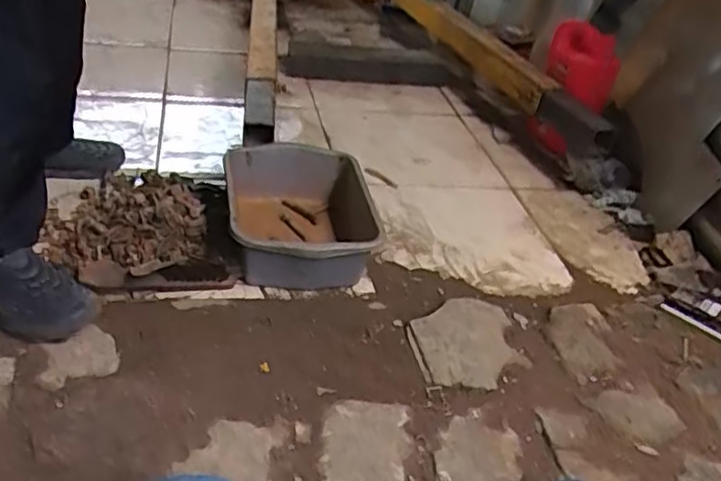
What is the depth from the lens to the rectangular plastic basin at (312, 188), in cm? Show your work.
Edge pixels: (229, 219), (381, 219)
Real size across the view ≈ 28.2 cm
Size in the image = 381 − 229 = 152 px
Focal length ≈ 640 px
Distance from the camera = focal length × real size / size in the image = 640 × 28.2 / 152 = 118.7 cm
